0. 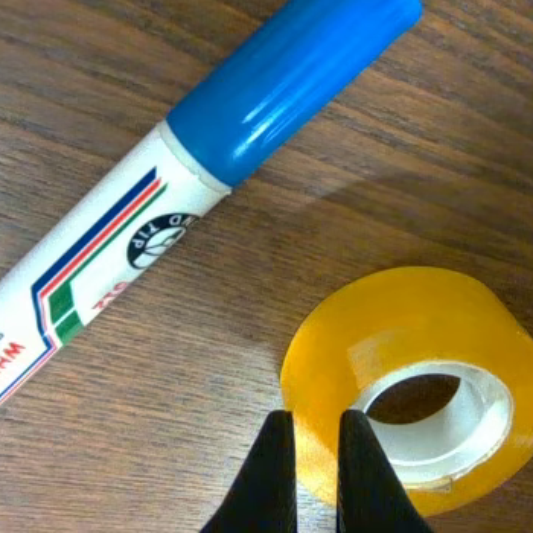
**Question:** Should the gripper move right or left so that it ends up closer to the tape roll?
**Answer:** right

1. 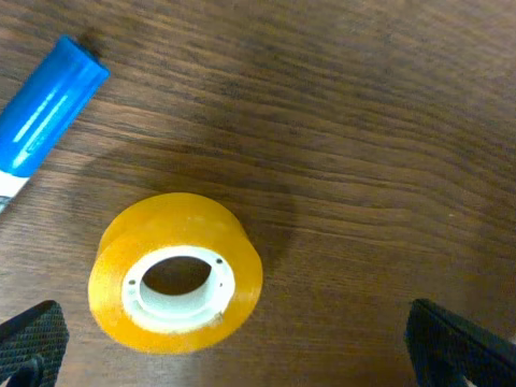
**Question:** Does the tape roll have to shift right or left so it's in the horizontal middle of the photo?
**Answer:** right

